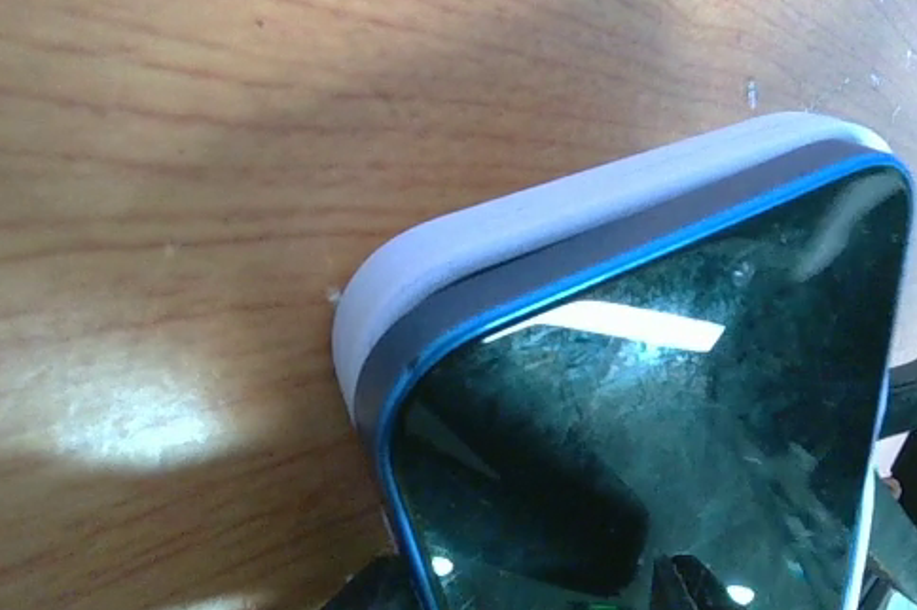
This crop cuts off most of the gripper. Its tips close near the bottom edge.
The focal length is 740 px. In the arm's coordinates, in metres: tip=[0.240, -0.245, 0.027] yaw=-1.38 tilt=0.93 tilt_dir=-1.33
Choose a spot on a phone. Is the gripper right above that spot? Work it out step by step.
Phone: pixel (612, 366)
Going straight down, the gripper lands at: (529, 598)
Gap right in the picture ≈ 0.009 m
Gap up in the picture ≈ 0.032 m
Picture right, in the arm's axes = (cos(yaw), sin(yaw)) = (cos(-1.38), sin(-1.38)) = (0.190, -0.982)
Picture up, in the arm's axes = (-sin(yaw), cos(yaw)) = (0.982, 0.190)
Move = gap right × picture right + gap up × picture up = 0.009 × (0.190, -0.982) + 0.032 × (0.982, 0.190) = (0.033, -0.003) m
New position = tip + move = (0.240, -0.245) + (0.033, -0.003) = (0.273, -0.248) m
Distance to move = √(0.033² + (-0.003)²) = 0.033 m
Lined up (within 0.02 m)? 0.033 ≥ 0.02, so no
